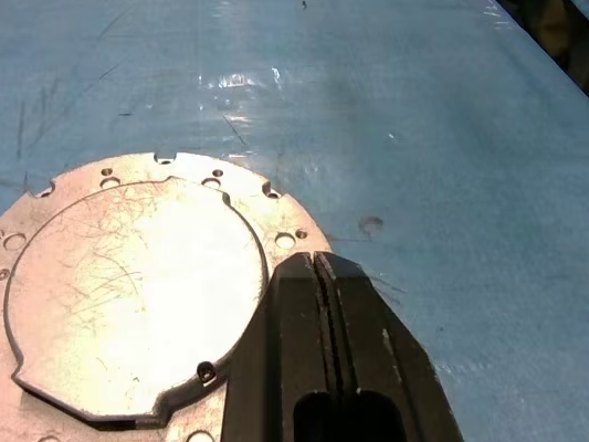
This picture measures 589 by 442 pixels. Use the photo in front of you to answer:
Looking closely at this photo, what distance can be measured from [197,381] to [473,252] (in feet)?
0.381

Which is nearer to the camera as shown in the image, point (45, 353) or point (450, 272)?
point (45, 353)

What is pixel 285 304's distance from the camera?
79 millimetres

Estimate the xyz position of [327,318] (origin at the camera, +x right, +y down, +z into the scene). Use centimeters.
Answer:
(0.6, 1.7, 7.7)

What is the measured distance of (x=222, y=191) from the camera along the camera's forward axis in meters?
0.126

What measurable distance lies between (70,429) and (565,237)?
0.174m

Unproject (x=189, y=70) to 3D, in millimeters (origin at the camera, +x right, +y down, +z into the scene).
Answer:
(-58, -83, 238)

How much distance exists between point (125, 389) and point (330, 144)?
142mm

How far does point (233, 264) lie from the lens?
0.351 feet

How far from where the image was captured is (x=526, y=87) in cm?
23.5

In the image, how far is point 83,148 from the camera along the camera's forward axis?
0.645 feet

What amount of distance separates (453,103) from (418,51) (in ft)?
0.169

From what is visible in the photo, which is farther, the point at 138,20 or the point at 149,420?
the point at 138,20

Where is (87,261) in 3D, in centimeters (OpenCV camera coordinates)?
(-5.0, 1.0, 10.4)

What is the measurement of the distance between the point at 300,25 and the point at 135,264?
0.706 feet

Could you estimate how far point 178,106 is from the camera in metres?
0.216

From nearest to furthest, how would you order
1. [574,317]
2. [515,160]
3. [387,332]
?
1. [387,332]
2. [574,317]
3. [515,160]

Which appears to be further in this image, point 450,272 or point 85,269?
point 450,272

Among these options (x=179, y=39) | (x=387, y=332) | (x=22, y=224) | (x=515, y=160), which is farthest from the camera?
(x=179, y=39)

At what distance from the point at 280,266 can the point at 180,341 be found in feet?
0.088

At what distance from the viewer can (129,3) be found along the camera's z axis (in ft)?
0.954

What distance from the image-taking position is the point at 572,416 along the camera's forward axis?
126mm

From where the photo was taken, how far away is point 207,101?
218 millimetres
